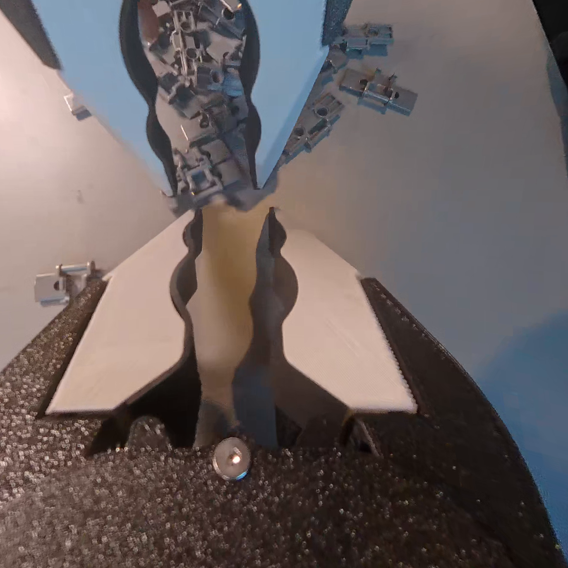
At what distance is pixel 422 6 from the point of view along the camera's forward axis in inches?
7.06

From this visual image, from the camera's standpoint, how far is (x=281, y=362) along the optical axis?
7.8 centimetres

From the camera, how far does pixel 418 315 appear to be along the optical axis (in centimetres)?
16.0

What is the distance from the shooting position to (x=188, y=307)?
0.474 ft

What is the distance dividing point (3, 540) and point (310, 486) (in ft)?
0.136

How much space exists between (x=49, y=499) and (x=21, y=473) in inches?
0.41

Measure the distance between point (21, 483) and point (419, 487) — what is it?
6.1 cm

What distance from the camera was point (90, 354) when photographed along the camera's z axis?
0.231 ft

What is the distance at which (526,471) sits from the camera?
0.064 metres

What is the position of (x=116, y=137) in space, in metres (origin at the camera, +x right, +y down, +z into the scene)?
(-0.058, -0.051, 0.104)

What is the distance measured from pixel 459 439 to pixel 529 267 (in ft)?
0.449

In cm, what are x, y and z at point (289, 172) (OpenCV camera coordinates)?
(0.2, -5.5, 15.8)

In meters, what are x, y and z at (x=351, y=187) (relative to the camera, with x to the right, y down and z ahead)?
(0.031, -0.048, 0.162)

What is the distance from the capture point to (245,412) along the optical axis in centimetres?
14.4

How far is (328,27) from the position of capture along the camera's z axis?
85 millimetres

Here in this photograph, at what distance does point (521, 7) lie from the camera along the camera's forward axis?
0.188 m

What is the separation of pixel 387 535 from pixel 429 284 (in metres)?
0.128

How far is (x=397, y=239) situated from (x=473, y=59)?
111 mm
